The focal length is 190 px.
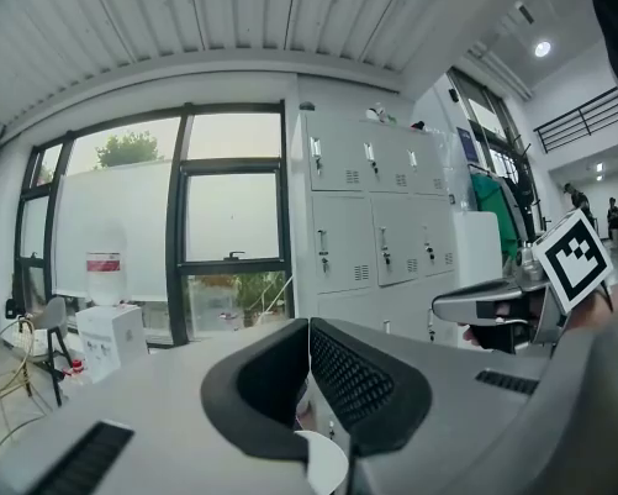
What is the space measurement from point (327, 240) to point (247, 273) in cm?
95.0

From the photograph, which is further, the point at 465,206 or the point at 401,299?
the point at 465,206

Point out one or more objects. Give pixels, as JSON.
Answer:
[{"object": "cushion", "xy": [322, 468]}]

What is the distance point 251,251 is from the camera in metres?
1.55

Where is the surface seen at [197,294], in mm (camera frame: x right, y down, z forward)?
(-959, 424, 1484)

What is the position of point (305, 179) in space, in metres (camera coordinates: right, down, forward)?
(-0.017, -0.315, 0.829)

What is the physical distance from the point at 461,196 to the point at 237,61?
7.251 feet

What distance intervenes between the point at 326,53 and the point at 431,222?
76.05 inches

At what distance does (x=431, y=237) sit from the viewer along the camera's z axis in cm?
97.3

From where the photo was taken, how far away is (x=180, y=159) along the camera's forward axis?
1387mm

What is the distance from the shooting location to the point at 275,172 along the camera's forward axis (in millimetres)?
1600

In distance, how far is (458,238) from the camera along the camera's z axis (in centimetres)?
102.3

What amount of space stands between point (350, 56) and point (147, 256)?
280.0 cm

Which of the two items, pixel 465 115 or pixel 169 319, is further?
pixel 465 115

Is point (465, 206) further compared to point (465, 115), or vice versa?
point (465, 115)

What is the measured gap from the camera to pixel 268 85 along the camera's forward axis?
54.69 inches

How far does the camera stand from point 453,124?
5.944ft

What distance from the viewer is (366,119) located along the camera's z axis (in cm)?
92.6
